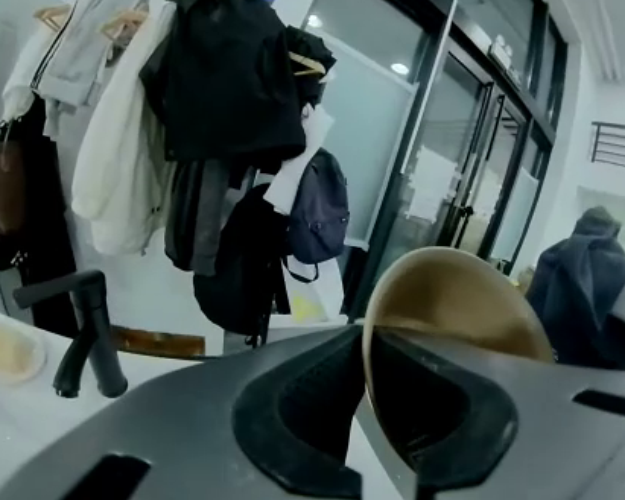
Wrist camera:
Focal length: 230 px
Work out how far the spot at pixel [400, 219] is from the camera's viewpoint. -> 1.63 m
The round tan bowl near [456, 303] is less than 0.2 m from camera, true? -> yes
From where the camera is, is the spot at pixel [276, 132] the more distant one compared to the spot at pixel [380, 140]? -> no
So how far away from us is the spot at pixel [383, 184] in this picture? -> 1.50 m
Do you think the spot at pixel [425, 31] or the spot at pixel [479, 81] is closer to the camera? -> the spot at pixel [425, 31]
